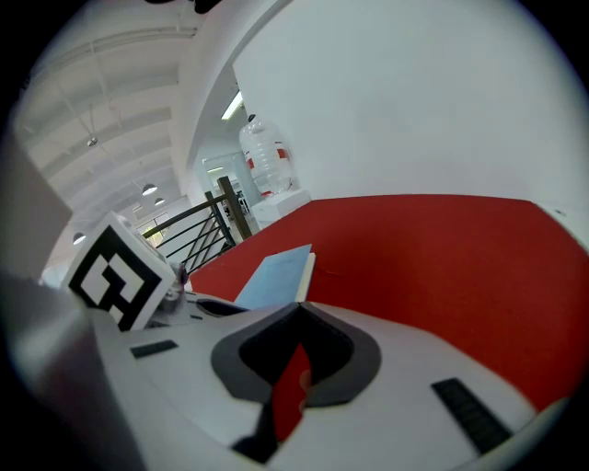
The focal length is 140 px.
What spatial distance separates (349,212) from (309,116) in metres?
0.571

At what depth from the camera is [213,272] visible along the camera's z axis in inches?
16.42

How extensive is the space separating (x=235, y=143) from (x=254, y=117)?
4.917 m

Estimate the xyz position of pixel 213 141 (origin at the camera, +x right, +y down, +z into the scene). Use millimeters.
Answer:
(-2742, -3140, 3762)

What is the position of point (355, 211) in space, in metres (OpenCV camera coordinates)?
(0.236, -0.091, 0.515)

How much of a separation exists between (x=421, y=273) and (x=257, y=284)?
1.064ft

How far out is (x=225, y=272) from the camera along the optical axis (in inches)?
15.49

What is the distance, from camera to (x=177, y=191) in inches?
172.60

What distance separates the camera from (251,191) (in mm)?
4996

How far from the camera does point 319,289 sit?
24.0 centimetres

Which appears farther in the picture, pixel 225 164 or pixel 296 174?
pixel 225 164

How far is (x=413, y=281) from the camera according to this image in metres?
0.179

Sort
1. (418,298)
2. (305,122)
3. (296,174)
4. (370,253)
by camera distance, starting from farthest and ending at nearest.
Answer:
(296,174) → (305,122) → (370,253) → (418,298)

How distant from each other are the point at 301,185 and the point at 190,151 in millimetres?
2963

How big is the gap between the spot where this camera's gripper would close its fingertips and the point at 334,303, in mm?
134

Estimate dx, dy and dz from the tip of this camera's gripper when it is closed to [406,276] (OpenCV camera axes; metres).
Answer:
(0.196, 0.019, 0.088)

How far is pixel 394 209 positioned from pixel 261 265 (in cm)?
47.4

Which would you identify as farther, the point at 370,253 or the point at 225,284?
the point at 225,284

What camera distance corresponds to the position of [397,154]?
0.456 metres

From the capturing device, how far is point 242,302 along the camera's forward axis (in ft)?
0.840

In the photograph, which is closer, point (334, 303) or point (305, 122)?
point (334, 303)

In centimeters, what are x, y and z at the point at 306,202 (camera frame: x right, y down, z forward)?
(7.3, -20.0, 86.6)

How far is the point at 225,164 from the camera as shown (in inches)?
171.69

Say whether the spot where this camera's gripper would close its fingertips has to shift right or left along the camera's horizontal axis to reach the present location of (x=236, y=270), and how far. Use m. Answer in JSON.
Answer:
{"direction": "left", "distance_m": 0.165}

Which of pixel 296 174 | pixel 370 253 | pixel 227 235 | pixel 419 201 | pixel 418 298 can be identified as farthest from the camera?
pixel 227 235

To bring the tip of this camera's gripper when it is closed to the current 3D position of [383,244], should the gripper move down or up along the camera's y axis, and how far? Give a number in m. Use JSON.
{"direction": "up", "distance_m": 0.030}

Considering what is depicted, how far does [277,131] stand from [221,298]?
2.895ft
